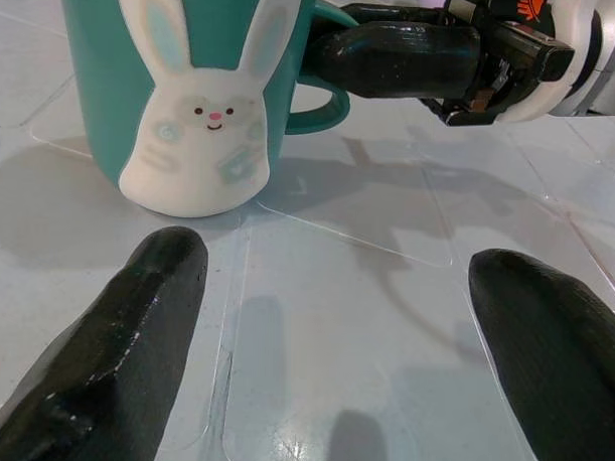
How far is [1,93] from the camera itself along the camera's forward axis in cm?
19.5

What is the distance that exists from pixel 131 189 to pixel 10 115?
0.274 ft

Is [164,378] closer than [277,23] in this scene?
Yes

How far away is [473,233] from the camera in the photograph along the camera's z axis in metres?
0.212

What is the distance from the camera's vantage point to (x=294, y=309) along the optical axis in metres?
0.147

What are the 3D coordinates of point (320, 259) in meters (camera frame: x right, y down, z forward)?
(0.005, 0.012, 0.169)

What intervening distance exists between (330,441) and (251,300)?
2.07 inches

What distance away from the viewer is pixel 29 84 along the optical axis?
0.206 meters

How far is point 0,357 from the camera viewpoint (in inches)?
4.35

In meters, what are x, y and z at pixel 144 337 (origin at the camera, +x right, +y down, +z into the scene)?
(-0.026, 0.017, 0.065)

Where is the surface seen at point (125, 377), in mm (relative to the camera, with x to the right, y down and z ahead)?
(-27, 22, 60)

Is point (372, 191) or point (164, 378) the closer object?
point (164, 378)

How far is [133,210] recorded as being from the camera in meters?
0.159

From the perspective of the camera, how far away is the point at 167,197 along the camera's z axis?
15.3 cm

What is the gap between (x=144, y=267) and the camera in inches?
3.03

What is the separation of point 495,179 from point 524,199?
22mm

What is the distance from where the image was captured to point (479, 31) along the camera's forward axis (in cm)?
16.6

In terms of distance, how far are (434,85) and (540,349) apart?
12.2 centimetres

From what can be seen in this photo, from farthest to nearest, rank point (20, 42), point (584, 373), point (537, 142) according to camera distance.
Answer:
point (537, 142) > point (20, 42) > point (584, 373)

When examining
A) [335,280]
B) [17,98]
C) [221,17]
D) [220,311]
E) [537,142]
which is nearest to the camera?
[221,17]

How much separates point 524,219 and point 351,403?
16.7cm

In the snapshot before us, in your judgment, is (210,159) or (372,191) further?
(372,191)

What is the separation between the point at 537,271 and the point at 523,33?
11.2cm
